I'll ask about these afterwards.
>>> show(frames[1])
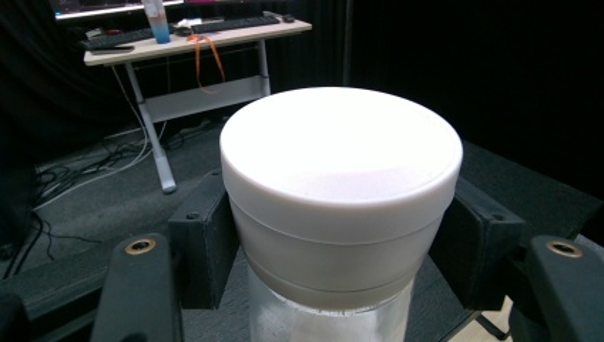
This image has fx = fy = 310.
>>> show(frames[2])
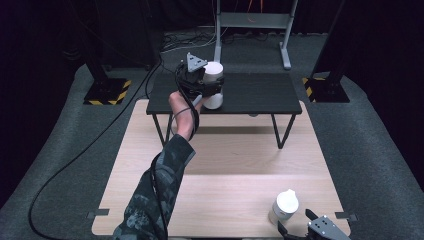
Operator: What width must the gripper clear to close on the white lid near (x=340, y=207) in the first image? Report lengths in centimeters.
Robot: 5.2cm
